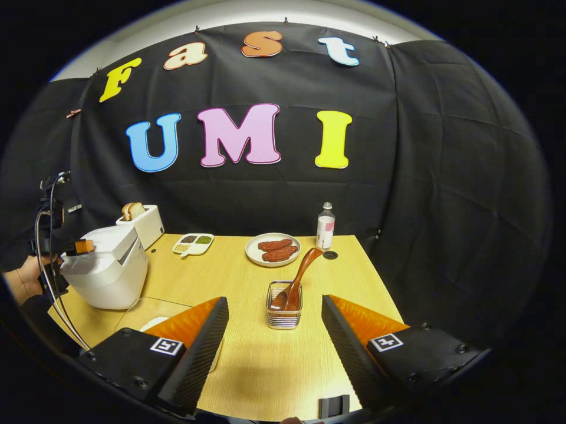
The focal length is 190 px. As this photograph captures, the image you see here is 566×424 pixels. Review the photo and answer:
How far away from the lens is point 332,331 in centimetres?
10.1

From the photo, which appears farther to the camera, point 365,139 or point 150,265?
point 365,139

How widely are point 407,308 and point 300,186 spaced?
89.5cm

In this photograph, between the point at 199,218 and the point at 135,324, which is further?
the point at 199,218

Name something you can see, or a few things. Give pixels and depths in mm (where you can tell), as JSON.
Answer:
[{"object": "wire chopstick holder", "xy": [284, 317]}, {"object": "toaster", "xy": [144, 222], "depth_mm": 637}, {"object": "divided dish", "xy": [191, 242], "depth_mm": 710}, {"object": "clear shallow dish", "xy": [145, 311]}, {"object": "wooden table", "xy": [260, 365]}, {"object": "small bottle", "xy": [325, 226], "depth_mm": 633}]

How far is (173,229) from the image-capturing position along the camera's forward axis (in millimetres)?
863

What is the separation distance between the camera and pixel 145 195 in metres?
0.76

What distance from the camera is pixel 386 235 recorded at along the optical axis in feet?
2.92

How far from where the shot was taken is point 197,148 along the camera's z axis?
2.441 feet

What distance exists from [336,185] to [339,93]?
0.51 metres

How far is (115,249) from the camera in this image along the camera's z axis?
31.4cm

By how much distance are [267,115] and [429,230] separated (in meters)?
0.91

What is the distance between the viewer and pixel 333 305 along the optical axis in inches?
4.60

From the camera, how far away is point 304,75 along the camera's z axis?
646 millimetres

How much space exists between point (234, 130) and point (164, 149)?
35.2cm

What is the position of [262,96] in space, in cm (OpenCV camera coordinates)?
(-8.3, -57.6, 67.8)

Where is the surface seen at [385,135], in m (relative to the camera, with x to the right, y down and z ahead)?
(0.510, -0.432, 0.764)

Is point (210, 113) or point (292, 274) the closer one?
point (292, 274)
